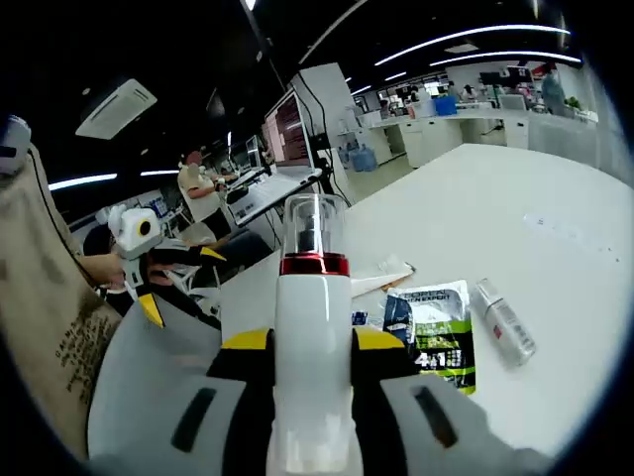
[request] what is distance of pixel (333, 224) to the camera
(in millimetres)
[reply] 112 millimeters.
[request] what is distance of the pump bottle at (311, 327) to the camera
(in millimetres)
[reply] 88 millimeters.
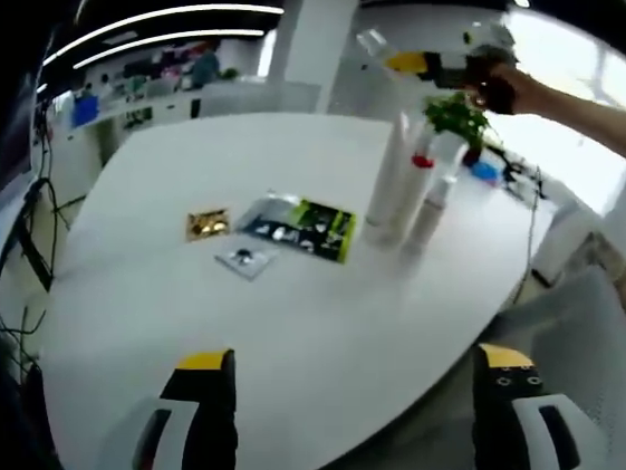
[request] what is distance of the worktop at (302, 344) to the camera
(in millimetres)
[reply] 198 millimeters.
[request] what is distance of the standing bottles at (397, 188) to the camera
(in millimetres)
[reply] 283 millimeters.
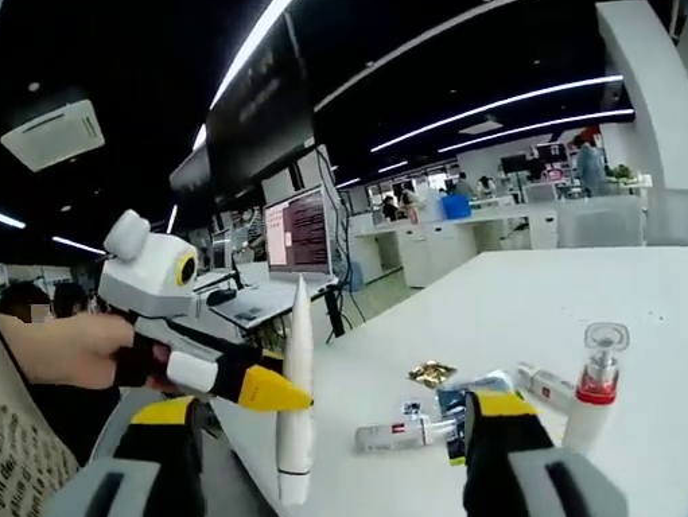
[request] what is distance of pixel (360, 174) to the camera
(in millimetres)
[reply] 5234 millimeters.
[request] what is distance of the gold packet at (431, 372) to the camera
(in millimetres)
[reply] 428 millimeters.
